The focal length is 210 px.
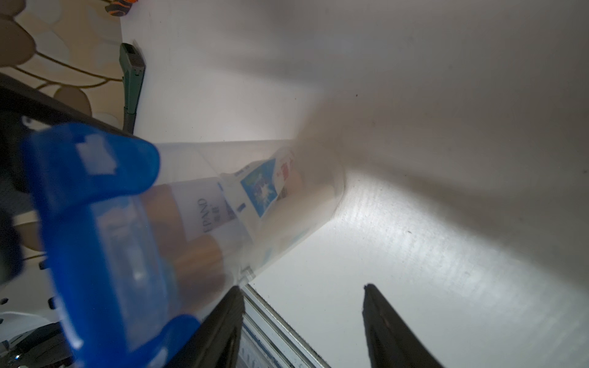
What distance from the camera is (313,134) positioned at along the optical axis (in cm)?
16.7

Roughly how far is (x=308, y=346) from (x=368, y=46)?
0.26 metres

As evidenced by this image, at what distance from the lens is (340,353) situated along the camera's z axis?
0.627 ft

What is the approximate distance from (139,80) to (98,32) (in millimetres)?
203

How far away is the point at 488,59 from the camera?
0.10m

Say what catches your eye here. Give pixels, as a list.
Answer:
- toothpaste tube (258, 188)
- white bottle (207, 213)

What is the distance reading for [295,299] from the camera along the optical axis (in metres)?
0.21

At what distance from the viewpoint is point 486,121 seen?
0.11 m

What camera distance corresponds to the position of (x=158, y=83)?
0.31 meters

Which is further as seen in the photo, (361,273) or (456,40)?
(361,273)

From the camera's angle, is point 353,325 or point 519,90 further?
point 353,325

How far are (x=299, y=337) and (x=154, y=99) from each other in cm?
38.0

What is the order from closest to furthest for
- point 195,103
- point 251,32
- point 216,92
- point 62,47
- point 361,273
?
point 361,273 < point 251,32 < point 216,92 < point 195,103 < point 62,47

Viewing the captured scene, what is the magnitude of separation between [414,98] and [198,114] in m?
0.24

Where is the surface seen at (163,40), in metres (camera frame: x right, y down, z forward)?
(-0.188, -0.180, 0.283)

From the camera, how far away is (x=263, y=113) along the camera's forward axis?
0.20 meters

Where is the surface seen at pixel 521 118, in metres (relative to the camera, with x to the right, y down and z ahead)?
(0.106, -0.027, 0.098)

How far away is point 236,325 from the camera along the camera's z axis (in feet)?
0.29
